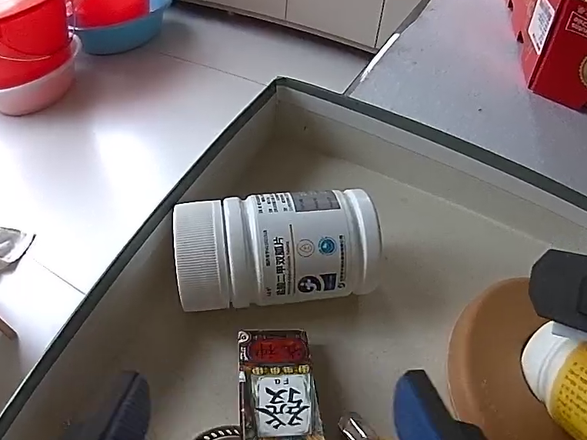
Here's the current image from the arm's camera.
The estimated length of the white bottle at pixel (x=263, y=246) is 6.7 cm.
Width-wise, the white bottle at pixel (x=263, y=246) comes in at 3.7 cm.
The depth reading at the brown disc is 14.2 cm.
